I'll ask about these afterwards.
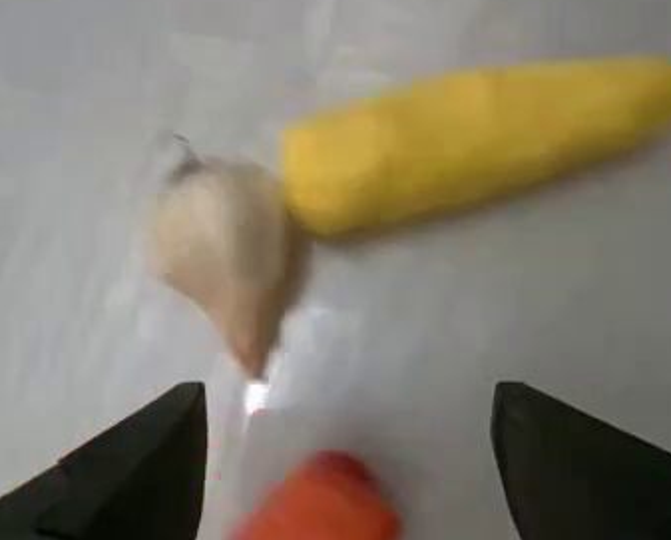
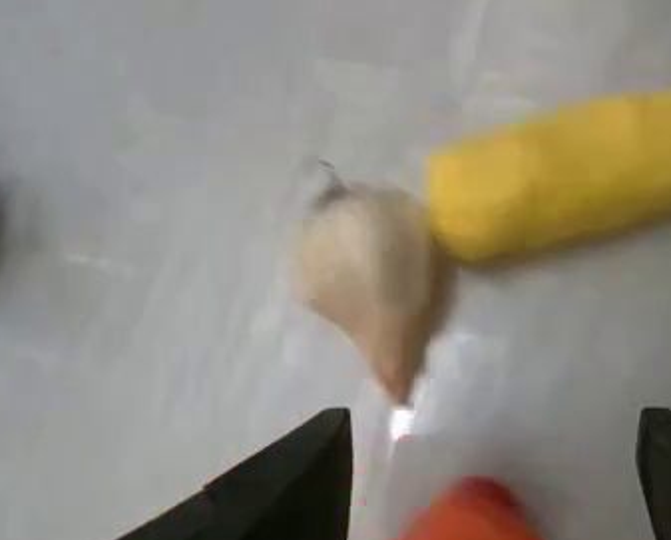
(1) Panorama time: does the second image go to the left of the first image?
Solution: yes
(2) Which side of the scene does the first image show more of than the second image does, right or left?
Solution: right
